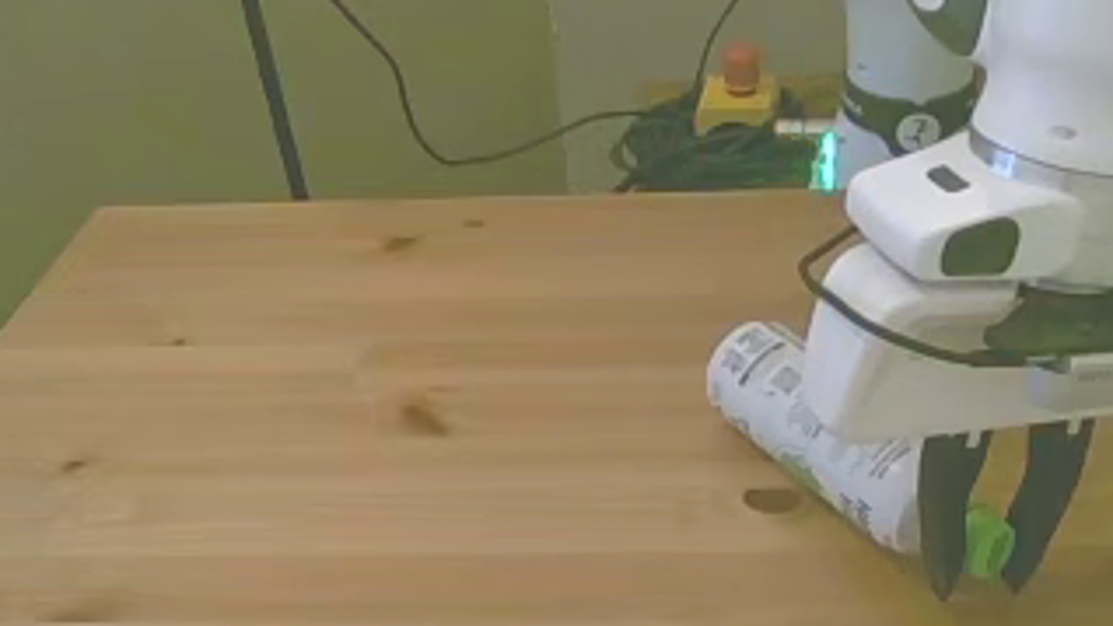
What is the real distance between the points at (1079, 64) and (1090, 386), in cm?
15.7
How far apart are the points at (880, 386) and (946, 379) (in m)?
0.031
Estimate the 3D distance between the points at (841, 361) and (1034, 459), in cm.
13.3
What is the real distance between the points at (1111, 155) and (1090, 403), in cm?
13.2
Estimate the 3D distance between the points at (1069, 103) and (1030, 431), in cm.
17.7
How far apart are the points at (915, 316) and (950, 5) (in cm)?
13.0
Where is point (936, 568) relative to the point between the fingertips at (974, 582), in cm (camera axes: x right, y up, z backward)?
-2.1, 1.0, 1.7
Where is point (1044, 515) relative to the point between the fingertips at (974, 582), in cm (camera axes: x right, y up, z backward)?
2.8, 3.4, 2.0
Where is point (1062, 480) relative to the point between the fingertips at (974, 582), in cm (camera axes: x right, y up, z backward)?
3.4, 5.1, 2.6
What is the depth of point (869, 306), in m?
0.529
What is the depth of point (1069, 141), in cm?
50.9
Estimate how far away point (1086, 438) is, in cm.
61.2
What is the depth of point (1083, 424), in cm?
60.7
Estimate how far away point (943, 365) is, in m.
0.553
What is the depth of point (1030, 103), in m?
0.514
